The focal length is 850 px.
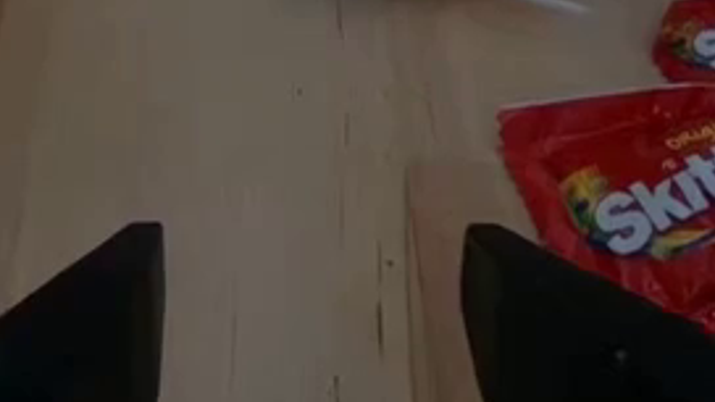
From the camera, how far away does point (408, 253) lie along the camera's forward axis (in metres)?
0.206

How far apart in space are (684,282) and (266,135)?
0.103 meters

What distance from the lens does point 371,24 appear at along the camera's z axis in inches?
9.70

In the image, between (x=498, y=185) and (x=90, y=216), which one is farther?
(x=498, y=185)

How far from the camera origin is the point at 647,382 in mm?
72

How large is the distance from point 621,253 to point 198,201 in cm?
9.9

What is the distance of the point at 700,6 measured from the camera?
0.261 meters

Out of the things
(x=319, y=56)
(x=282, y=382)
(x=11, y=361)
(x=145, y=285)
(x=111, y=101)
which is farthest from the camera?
(x=319, y=56)

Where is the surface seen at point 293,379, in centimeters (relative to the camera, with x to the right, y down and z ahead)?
(-1.4, 3.8, 18.4)

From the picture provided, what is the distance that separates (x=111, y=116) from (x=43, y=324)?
0.148m

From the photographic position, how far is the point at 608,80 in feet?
0.814

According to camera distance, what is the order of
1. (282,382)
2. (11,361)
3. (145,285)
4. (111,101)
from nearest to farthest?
(11,361) < (145,285) < (282,382) < (111,101)

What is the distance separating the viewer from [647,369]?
0.074 m

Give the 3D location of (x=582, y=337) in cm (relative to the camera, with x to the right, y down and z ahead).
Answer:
(2.0, 1.2, 8.1)

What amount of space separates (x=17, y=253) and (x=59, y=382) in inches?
5.35

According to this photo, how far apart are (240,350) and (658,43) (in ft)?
0.509

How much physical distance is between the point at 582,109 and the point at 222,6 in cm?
10.3

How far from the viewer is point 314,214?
20.7cm

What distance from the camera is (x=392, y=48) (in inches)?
9.54

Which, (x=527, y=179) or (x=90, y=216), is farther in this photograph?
(x=527, y=179)

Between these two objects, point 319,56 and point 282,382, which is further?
point 319,56

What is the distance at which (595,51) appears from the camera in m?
0.254

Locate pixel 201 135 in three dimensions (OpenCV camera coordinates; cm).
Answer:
(-4.0, -1.7, 21.5)
